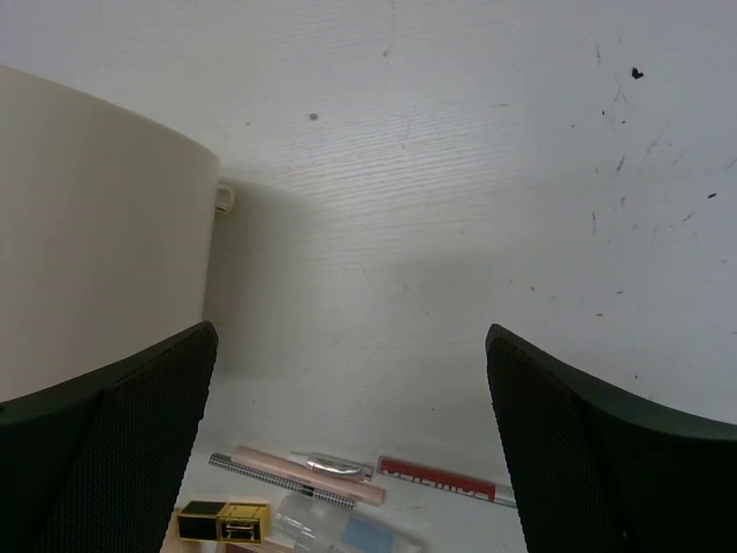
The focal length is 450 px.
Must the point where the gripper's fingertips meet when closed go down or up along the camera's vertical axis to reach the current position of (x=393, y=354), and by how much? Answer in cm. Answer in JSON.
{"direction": "down", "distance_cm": 4.0}

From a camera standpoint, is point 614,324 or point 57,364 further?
point 614,324

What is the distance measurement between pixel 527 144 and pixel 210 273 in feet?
0.898

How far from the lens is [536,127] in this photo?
1.092ft

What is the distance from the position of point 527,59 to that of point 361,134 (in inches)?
5.32

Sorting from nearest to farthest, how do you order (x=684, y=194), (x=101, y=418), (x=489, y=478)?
(x=101, y=418) < (x=684, y=194) < (x=489, y=478)

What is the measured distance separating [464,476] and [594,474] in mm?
307

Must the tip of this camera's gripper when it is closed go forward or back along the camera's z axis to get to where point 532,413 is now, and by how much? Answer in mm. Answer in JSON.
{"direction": "back", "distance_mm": 43}

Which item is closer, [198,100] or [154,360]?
[154,360]

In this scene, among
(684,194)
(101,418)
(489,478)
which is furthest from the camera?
(489,478)

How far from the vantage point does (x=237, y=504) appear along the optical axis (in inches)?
15.34

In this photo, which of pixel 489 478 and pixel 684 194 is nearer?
pixel 684 194

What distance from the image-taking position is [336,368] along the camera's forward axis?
368 millimetres

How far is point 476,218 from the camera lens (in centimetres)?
34.4

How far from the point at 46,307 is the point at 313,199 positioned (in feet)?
0.669

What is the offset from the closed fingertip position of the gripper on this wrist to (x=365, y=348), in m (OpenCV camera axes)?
(0.004, 0.036, 0.214)

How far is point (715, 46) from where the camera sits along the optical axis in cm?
31.1

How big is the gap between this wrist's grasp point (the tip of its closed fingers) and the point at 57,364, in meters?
0.158

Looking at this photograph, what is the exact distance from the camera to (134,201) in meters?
0.229

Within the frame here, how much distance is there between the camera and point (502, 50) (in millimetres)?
333

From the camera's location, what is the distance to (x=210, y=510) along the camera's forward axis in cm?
37.9

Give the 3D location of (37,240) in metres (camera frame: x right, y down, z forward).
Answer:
(-0.146, -0.019, 0.196)

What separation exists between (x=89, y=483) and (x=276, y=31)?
0.366m

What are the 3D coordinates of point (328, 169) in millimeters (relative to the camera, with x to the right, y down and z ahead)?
(-32, -90, 359)

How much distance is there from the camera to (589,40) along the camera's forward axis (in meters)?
0.324

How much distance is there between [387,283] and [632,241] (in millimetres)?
184

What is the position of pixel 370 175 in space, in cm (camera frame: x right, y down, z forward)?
(0.1, -8.4, 35.4)
